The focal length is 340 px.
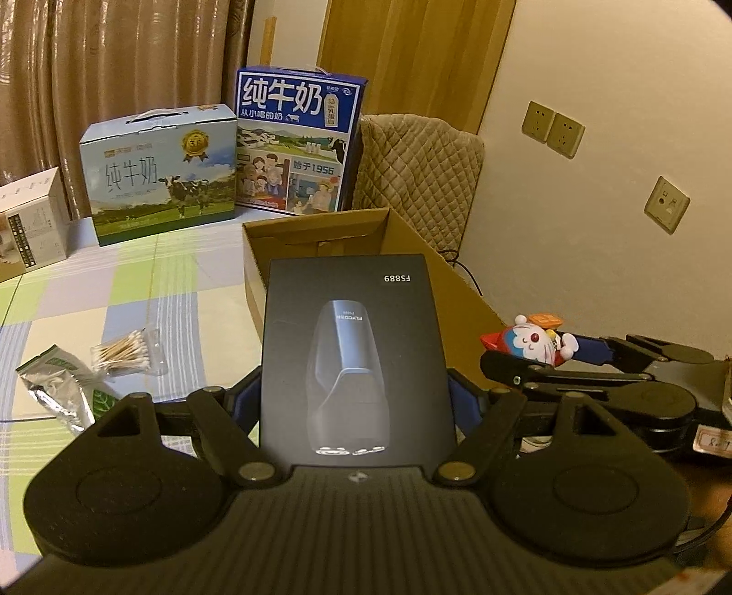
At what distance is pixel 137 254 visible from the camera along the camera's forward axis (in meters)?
0.483

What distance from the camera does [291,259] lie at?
0.514 ft

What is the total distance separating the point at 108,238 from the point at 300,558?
62.5 centimetres

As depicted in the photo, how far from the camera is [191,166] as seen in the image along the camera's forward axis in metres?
0.489

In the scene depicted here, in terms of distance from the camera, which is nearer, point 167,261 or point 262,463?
point 262,463

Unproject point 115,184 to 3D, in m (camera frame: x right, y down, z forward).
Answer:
(-0.390, -0.170, 0.429)

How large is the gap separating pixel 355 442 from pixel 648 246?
2.395 feet

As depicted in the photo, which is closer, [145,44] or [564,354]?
[564,354]

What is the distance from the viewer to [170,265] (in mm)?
481

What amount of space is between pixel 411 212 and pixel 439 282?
0.470m

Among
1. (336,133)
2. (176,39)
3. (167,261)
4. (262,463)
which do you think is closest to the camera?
(262,463)

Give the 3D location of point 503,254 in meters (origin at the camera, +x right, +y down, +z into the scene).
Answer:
(0.399, -0.100, 0.878)

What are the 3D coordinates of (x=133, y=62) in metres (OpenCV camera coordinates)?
(-0.875, -0.890, 0.884)

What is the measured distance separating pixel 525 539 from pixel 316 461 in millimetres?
87

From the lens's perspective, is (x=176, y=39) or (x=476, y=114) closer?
(x=476, y=114)

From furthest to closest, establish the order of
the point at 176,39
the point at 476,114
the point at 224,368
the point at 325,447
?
the point at 176,39, the point at 476,114, the point at 224,368, the point at 325,447

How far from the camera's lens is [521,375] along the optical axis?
0.558 feet

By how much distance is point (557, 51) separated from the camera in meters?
0.557

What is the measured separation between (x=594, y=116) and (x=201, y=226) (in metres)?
0.846

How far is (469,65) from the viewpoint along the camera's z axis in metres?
0.687

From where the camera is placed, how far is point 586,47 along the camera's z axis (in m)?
0.488

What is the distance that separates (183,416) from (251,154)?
1.897 feet

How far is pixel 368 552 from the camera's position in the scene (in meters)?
0.041
